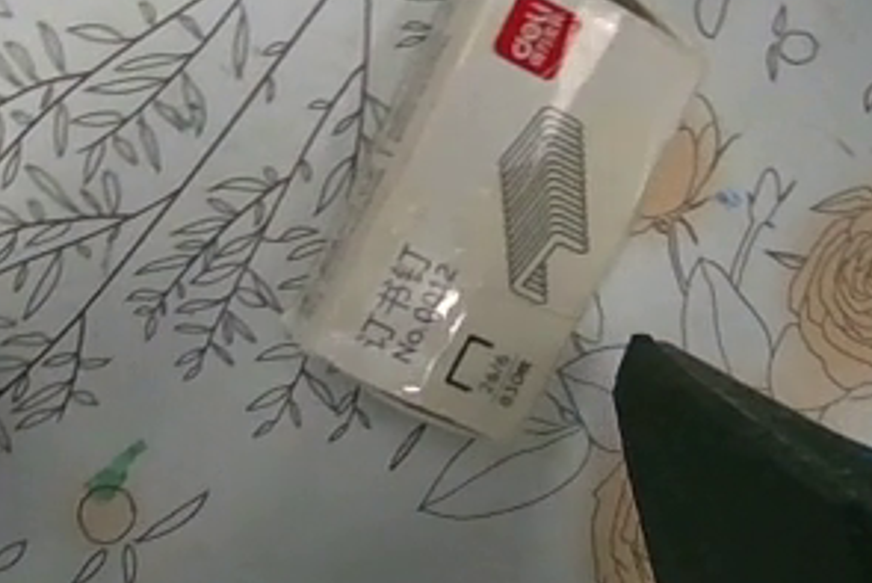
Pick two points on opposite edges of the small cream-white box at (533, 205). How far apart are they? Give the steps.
Physical span: about 3.2 cm
Opposite edges: (382, 134), (620, 247)
Span in the image = sqrt((620 - 382)^2 + (247 - 134)^2) = 263 px
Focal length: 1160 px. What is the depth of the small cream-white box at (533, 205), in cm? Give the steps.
Depth = focal length * physical span / span in the image = 1160 * 3.2 / 263 = 14.1 cm
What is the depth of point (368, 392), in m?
0.160
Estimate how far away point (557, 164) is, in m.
0.140
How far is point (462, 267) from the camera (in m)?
0.140
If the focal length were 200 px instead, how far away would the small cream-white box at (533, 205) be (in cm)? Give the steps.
Depth = focal length * physical span / span in the image = 200 * 3.2 / 263 = 2.4 cm
